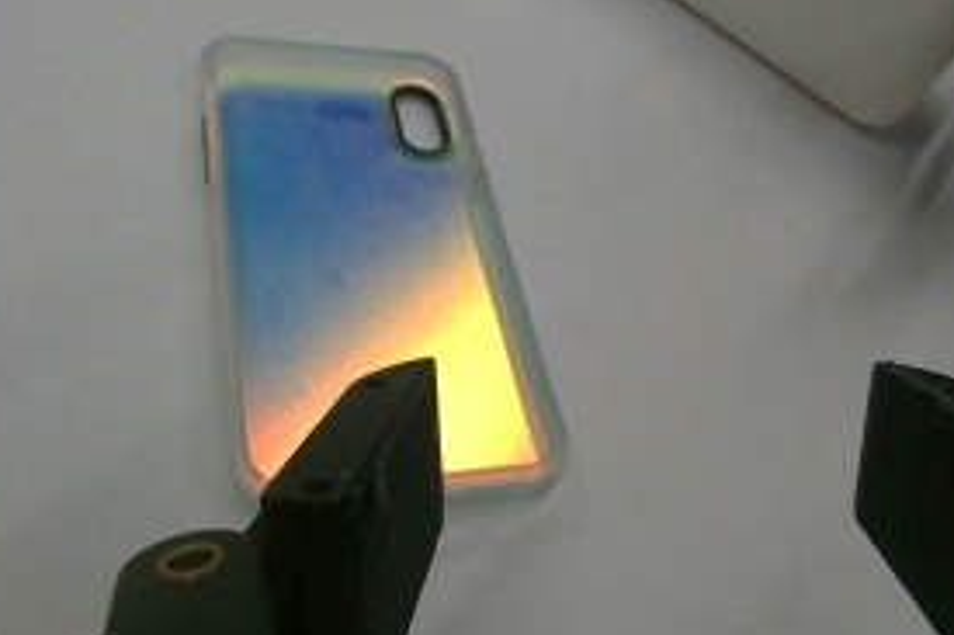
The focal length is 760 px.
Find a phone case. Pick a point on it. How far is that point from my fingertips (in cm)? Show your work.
Where the fingertips would meet: at (643, 419), depth ≈ 11.2 cm
Phone case: at (362, 255), depth ≈ 20.1 cm
Forward = object depth - fingertip depth = 20.1 - 11.2 = 8.9 cm
Right of the fingertips ≈ -6.7 cm
Down from the fingertips ≈ -4.2 cm
Total distance = sqrt(forward^2 + right^2 + down^2) = sqrt(8.9^2 + (-6.7)^2 + (-4.2)^2) = 11.9 cm
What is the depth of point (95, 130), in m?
0.19
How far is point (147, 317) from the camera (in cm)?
17.1
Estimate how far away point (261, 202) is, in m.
0.20
